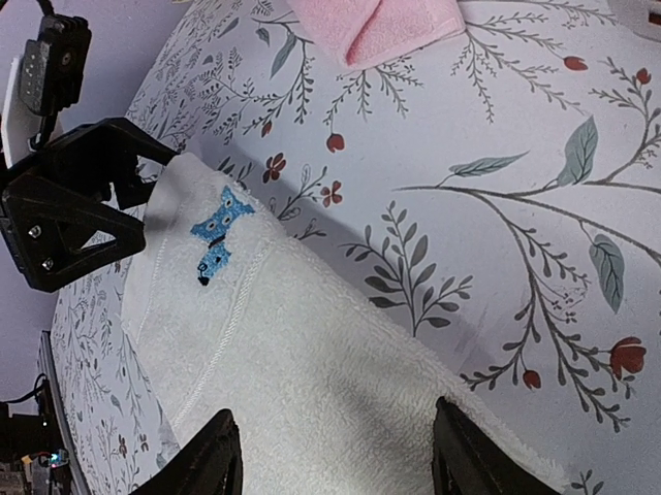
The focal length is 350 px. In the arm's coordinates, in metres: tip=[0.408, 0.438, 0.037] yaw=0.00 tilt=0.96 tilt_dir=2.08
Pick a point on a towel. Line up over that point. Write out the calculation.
Towel: at (364, 33)
Going straight down, the gripper lands at: (359, 419)
Error right in the image ≈ 0.012 m
Error up in the image ≈ 0.175 m
Image right, in the arm's axes = (cos(yaw), sin(yaw)) = (cos(0.00), sin(0.00)) = (1.000, 0.000)
Image up, in the arm's axes = (-sin(yaw), cos(yaw)) = (0.000, 1.000)
Move = error right * image right + error up * image up = 0.012 * (1.000, 0.000) + 0.175 * (0.000, 1.000) = (0.012, 0.175) m
New position = tip + move = (0.408, 0.438) + (0.012, 0.175) = (0.420, 0.613) m
Distance to move = sqrt(0.012^2 + 0.175^2) = 0.175 m
Already lined up (within 0.02 m)? 0.175 >= 0.02, so no
